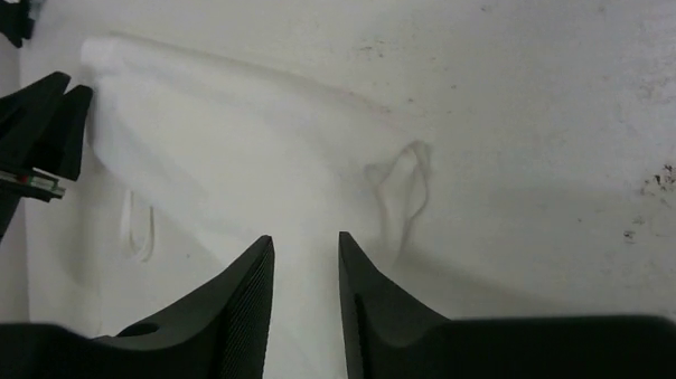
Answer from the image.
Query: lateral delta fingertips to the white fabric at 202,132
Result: Roughly 7 cm left.
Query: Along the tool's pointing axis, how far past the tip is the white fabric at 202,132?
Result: Estimated 13 cm.
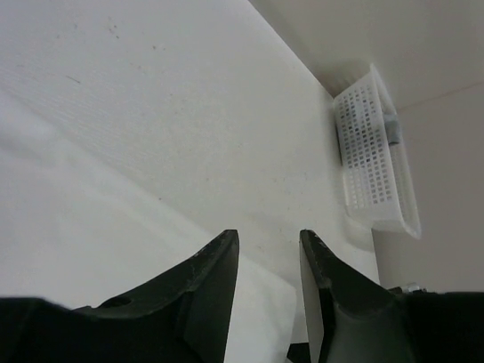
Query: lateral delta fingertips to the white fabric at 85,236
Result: Roughly 12 cm left.
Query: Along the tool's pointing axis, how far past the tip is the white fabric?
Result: Estimated 4 cm.
